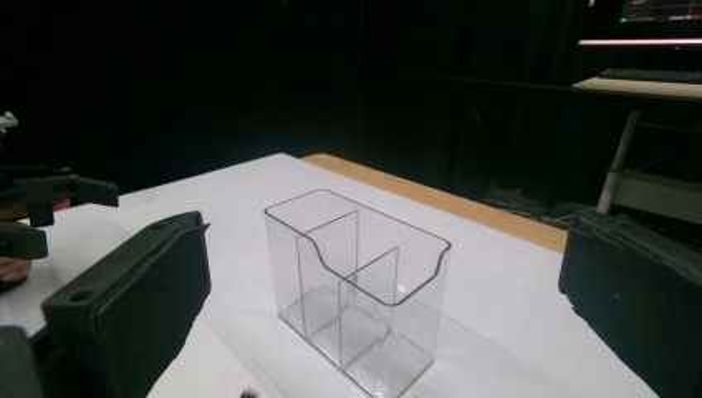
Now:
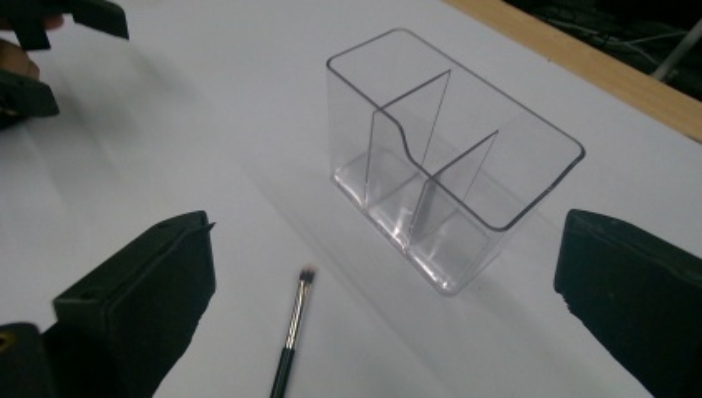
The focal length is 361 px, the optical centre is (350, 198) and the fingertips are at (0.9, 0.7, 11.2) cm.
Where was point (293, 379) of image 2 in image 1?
out of view
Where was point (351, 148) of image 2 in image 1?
[293, 288]
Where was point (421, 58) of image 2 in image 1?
[336, 205]
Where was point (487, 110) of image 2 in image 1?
[388, 233]
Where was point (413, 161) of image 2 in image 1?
[327, 268]
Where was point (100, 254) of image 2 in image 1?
out of view
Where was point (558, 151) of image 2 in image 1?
[435, 250]
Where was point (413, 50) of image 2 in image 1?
[330, 200]
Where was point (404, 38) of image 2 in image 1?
[325, 194]
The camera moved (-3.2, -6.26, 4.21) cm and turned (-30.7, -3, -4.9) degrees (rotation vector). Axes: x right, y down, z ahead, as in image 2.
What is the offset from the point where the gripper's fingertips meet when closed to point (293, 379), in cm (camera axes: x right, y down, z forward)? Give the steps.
Match in image 1: out of view, so can't triangulate
Depth ≈ 20.1 cm
Right of the camera = (x − centre x) × depth ÷ focal length = (293 − 350) × 20.1 ÷ 361 = -3.2 cm
Down from the camera = (y − centre y) × depth ÷ focal length = (379 − 198) × 20.1 ÷ 361 = 10.1 cm
From the fingertips = (right, down, depth) − fingertips = (-3.2, 10.1, 20.1) − (0.9, 0.7, 11.2) = (-4.1, 9.4, 8.9) cm
Would closing now pinch that exact spot? no
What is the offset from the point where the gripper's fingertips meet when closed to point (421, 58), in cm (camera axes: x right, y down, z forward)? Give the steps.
Match in image 1: (336, 205)
Lens distortion: small
Without the rotation = (336, 205) rotated by (30.7, 3, 4.9) degrees = (363, -7)
Shift in y = -7 − 58 = -65 px
Pixels from centre = -7 − 198 = -205 px
Depth = (focal length × move down − pixels from centre × move ahead) ÷ shift = (361 × (-6.26) − (-205) × 4.21) ÷ (-65) = (-2259.86 − (-863.05)) ÷ (-65) = -1396.81 ÷ (-65) = 21.5 cm
Right of the camera = (x − centre x) × depth ÷ focal length = (421 − 350) × 21.5 ÷ 361 = 4.2 cm
Down from the camera = (y − centre y) × depth ÷ focal length = (58 − 198) × 21.5 ÷ 361 = -8.3 cm
From the fingertips = (right, down, depth) − fingertips = (4.2, -8.3, 21.5) − (0.9, 0.7, 11.2) = (3.3, -9.0, 10.3) cm
Would closing now pinch that exact spot? no
